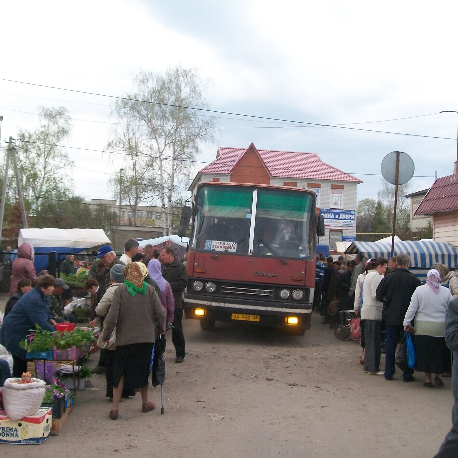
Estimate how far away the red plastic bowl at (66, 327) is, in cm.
735.9
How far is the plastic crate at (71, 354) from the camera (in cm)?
623.0
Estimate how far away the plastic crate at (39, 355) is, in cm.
619.9
